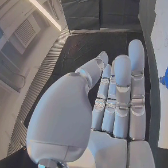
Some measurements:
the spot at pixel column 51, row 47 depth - 60.5 inches
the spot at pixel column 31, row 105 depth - 42.2 inches
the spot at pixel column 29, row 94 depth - 47.2 inches
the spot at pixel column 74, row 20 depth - 48.7 inches
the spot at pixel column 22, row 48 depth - 58.1 inches
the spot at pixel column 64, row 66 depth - 44.2 inches
